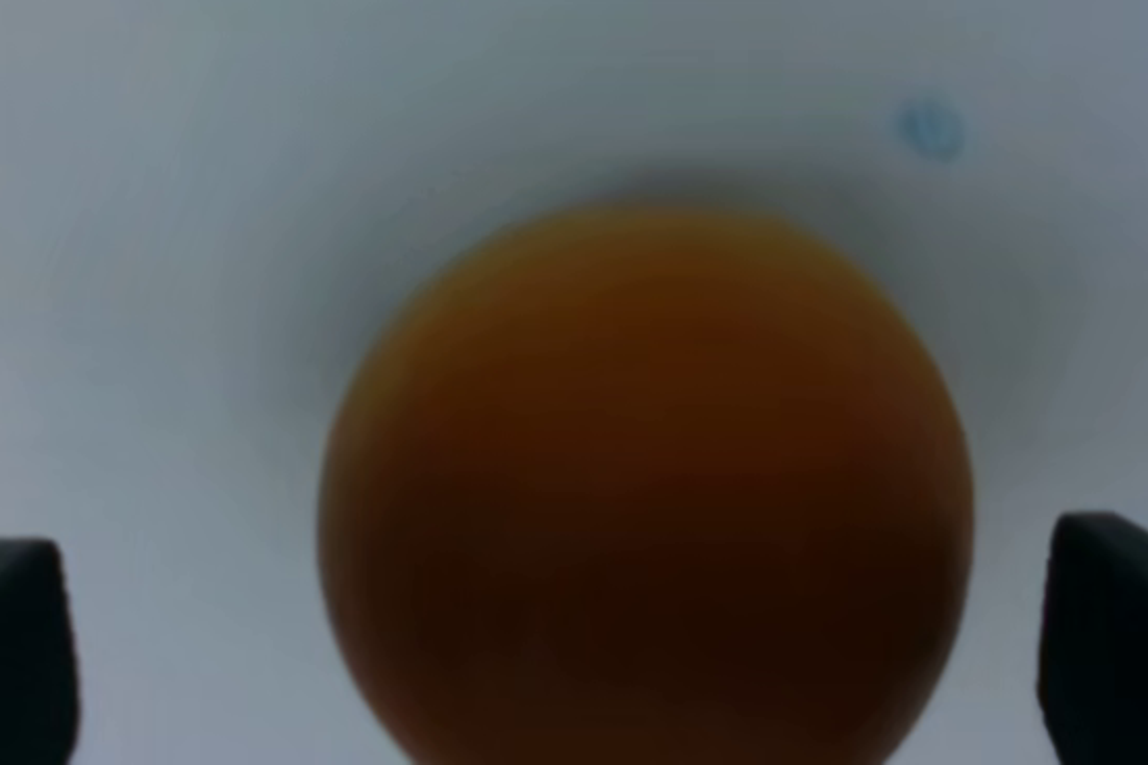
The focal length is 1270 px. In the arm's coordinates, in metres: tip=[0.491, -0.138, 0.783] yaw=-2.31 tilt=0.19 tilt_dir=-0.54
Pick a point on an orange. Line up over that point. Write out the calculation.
Orange: pixel (646, 492)
Spot straight below the gripper: (545, 581)
Error right in the picture ≈ 0.010 m
Error up in the picture ≈ 0.009 m
Picture right, in the arm's axes = (cos(yaw), sin(yaw)) = (cos(-2.31), sin(-2.31)) = (-0.674, -0.739)
Picture up, in the arm's axes = (-sin(yaw), cos(yaw)) = (0.739, -0.674)
Move = error right * picture right + error up * picture up = 0.010 * (-0.674, -0.739) + 0.009 * (0.739, -0.674) = (0.000, -0.013) m
Target = tip + move = (0.491, -0.138) + (0.000, -0.013) = (0.491, -0.151) m
Distance to move = sqrt(0.000^2 + (-0.013)^2) = 0.013 m
Lined up before moving (within 0.02 m)? 0.013 < 0.02, so yes
